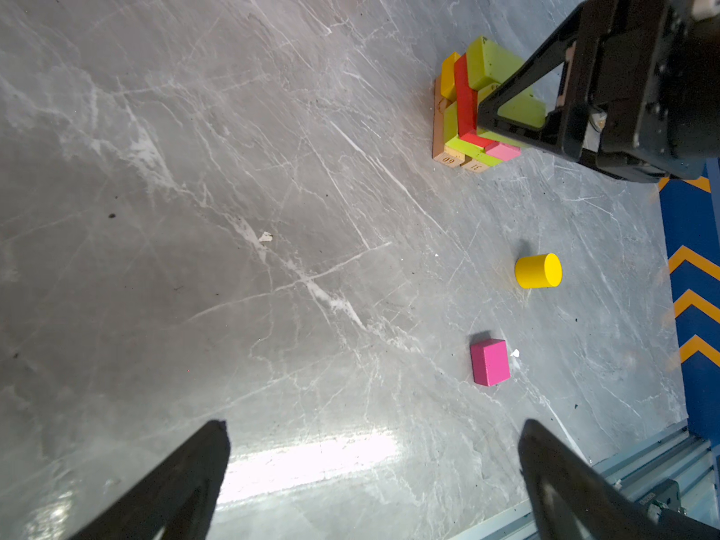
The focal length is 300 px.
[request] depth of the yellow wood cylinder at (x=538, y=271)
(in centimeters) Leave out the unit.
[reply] 27.8
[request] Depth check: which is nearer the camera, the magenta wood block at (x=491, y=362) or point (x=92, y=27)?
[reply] point (x=92, y=27)
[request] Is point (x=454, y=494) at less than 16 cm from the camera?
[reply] No.
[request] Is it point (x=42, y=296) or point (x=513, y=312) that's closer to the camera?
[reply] point (x=42, y=296)
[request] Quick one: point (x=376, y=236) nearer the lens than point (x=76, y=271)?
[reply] No.
